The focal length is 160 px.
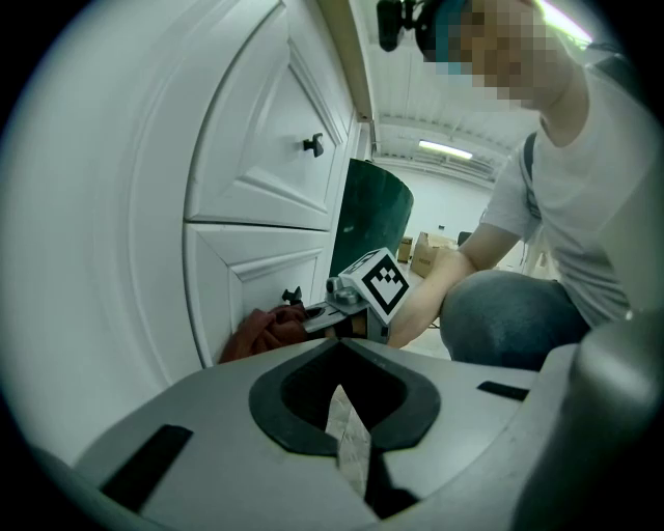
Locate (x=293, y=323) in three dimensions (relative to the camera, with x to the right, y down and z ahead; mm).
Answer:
(-42, 62, 154)

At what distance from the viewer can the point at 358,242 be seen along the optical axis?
620 mm

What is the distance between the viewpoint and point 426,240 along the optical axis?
2075mm

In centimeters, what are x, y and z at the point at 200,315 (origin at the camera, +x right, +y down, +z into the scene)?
(-9.4, 3.7, 8.9)

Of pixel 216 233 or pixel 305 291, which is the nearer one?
pixel 216 233

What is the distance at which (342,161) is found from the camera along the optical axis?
1.032ft

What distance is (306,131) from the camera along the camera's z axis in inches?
6.58

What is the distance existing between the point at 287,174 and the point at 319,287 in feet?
0.856

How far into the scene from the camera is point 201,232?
0.269ft

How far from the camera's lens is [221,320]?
10.9cm

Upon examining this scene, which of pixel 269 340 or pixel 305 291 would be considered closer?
pixel 269 340

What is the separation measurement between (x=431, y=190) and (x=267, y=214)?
4577 mm

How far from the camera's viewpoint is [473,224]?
3228 millimetres

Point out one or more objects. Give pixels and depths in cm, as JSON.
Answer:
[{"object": "cloth", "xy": [264, 330], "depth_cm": 13.3}]

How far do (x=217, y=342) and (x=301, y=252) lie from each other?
16.4 centimetres

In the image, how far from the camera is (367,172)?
19.36 inches

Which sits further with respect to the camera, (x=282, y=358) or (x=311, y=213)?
(x=311, y=213)
